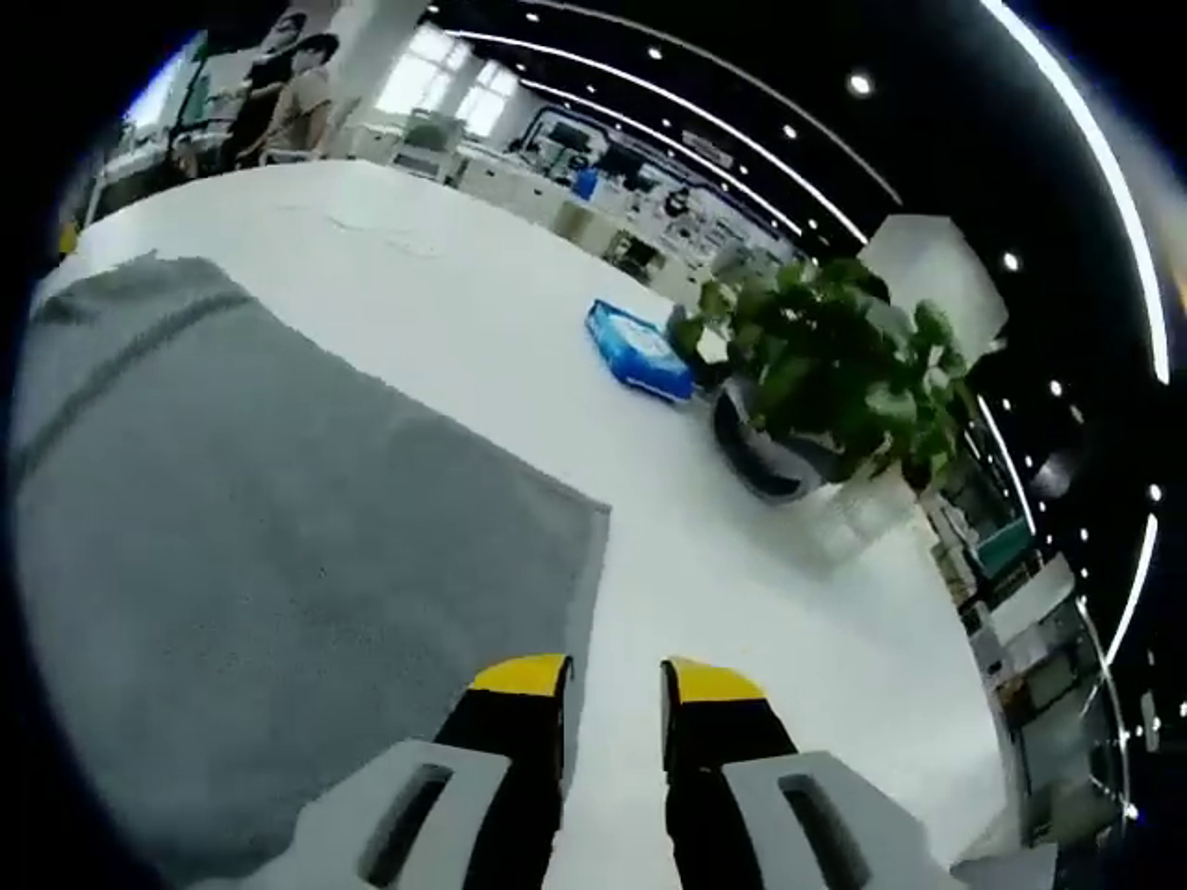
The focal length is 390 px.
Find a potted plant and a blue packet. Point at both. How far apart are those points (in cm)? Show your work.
Potted plant: at (835, 388), depth ≈ 32.8 cm
Blue packet: at (637, 353), depth ≈ 43.8 cm
Gap across the image ≈ 19.5 cm
Depth gap = 43.8 − 32.8 = 11.0 cm
Total distance = √(gap across the image² + depth gap²) = √(19.5² + 11.0²) = 22.4 cm
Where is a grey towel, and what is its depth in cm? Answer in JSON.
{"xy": [279, 560], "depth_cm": 12.9}
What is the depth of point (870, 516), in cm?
38.0
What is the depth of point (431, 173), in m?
1.856
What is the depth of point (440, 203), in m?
0.654
